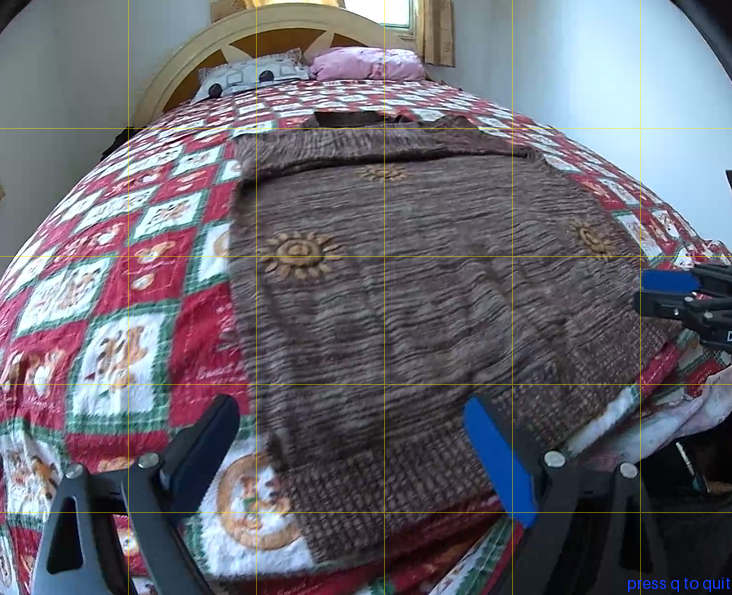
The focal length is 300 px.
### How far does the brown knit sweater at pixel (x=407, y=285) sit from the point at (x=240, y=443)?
130 mm

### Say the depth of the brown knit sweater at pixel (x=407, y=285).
182 mm

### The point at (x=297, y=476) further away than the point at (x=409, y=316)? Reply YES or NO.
NO

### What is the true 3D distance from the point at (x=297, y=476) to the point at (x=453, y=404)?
80 mm

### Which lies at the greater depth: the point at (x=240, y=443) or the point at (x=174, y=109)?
the point at (x=174, y=109)

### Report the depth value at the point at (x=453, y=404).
135 mm

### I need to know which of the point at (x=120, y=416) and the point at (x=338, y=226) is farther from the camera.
the point at (x=338, y=226)

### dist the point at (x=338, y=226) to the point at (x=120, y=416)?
198 mm

